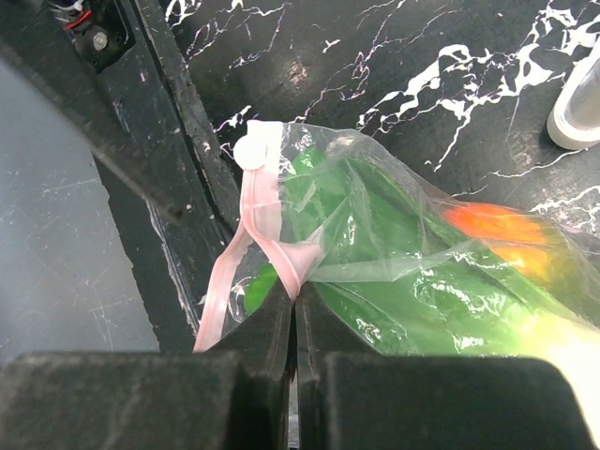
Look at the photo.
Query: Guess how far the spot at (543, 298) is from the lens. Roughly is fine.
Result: 17 cm
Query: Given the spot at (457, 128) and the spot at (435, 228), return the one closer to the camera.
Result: The spot at (435, 228)
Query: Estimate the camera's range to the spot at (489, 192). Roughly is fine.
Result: 28 cm
